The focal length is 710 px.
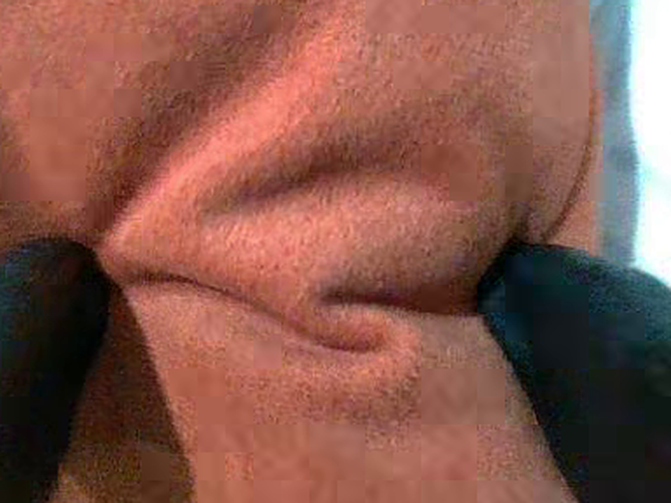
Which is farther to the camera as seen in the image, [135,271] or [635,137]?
[635,137]

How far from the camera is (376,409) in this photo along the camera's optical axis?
8.7 cm

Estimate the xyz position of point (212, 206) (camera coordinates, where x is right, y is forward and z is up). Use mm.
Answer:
(-15, 85, 5)

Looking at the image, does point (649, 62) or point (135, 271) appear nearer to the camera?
point (135, 271)

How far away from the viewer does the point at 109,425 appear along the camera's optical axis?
0.095m

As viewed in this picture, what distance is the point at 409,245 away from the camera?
0.286ft

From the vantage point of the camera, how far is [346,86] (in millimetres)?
80

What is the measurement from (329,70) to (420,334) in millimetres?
34

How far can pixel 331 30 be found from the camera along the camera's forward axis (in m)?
0.080

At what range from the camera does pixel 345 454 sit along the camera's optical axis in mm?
88

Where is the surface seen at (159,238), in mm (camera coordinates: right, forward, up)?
(-22, 88, 2)

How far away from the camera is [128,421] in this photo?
9.5 cm

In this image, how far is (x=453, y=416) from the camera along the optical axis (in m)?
0.090

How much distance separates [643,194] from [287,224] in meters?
0.067

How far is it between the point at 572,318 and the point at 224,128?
4.7cm

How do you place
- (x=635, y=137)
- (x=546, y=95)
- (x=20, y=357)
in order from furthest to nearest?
1. (x=635, y=137)
2. (x=546, y=95)
3. (x=20, y=357)

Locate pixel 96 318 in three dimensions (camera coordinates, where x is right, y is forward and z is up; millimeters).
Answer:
(-32, 93, -9)

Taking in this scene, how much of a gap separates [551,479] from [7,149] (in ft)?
0.261

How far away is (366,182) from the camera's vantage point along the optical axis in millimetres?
85

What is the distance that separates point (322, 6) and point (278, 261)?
3.0cm

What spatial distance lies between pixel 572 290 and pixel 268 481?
4.4 centimetres

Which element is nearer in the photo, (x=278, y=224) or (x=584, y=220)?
(x=278, y=224)

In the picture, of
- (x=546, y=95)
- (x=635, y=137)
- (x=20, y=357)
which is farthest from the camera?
(x=635, y=137)
